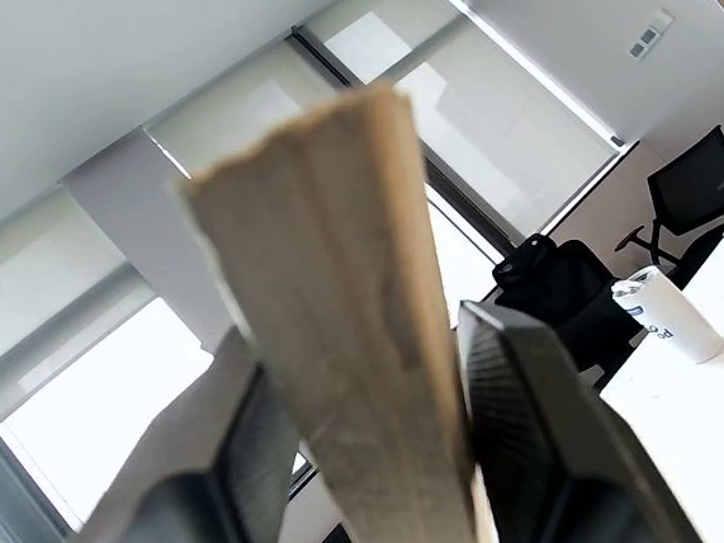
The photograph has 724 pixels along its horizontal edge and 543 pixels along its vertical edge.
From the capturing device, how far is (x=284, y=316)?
6.2cm

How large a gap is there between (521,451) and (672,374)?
0.824 m

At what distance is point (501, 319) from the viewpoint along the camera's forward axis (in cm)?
7.4

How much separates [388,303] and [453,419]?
27mm

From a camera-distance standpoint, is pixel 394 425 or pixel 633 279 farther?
pixel 633 279

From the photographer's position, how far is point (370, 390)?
64mm

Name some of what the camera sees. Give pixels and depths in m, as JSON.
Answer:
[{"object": "leg", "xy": [346, 320], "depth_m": 0.062}]

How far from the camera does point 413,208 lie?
6.1 centimetres

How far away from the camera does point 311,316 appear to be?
0.062 metres

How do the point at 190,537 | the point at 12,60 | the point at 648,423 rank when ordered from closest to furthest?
the point at 190,537
the point at 648,423
the point at 12,60

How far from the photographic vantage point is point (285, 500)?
7.4 centimetres

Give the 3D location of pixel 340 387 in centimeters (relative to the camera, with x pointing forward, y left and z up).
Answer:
(6.5, 0.4, -2.0)

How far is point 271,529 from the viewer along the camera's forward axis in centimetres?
6.8

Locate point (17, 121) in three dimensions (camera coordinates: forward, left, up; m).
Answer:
(1.532, 1.294, 0.560)

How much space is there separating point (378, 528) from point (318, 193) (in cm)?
6.6

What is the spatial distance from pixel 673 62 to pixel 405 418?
8.530 feet

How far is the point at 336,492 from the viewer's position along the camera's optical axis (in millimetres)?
72

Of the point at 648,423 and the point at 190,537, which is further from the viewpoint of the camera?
the point at 648,423
